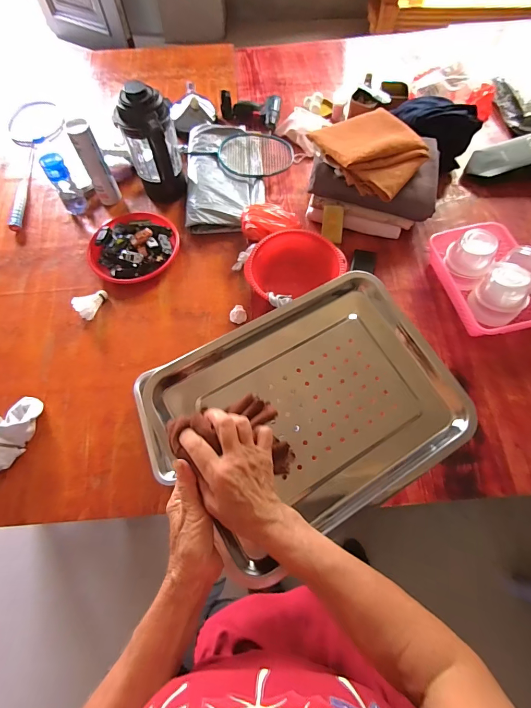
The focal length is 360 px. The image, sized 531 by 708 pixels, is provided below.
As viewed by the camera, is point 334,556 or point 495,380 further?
point 495,380

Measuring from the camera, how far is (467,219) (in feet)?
3.387

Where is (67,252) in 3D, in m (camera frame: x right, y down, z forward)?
(-0.581, -0.297, 1.053)

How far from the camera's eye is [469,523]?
50.42 inches

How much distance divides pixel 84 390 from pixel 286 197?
79.9cm

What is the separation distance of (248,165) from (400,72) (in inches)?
30.51

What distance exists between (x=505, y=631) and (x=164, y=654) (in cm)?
140.8

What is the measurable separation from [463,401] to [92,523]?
117.3 centimetres

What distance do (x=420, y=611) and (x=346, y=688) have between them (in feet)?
0.284

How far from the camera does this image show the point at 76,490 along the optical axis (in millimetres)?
757

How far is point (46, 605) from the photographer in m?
1.147

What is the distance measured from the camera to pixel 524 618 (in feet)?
3.806

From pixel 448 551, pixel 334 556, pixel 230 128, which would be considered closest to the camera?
pixel 334 556

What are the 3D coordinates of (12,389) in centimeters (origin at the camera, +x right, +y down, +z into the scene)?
(-60.2, 8.5, 85.6)

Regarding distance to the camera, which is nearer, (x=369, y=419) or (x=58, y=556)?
(x=369, y=419)

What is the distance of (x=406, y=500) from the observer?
2.396 ft

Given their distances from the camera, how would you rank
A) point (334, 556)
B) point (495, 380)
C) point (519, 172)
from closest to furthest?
point (334, 556)
point (495, 380)
point (519, 172)

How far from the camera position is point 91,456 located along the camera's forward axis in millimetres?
788

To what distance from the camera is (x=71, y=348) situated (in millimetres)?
900

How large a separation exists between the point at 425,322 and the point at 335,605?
2.403 ft

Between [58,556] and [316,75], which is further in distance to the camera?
[316,75]

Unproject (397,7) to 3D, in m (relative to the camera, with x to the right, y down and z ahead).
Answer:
(0.725, -1.899, 1.972)

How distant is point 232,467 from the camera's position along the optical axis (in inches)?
14.02
